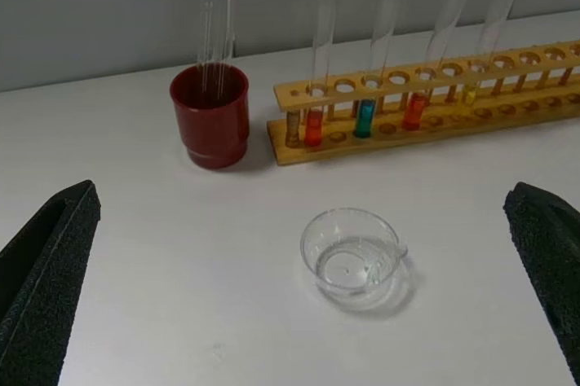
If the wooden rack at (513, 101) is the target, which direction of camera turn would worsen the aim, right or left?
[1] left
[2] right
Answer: [1]
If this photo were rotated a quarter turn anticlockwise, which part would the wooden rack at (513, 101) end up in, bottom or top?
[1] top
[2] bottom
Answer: [1]
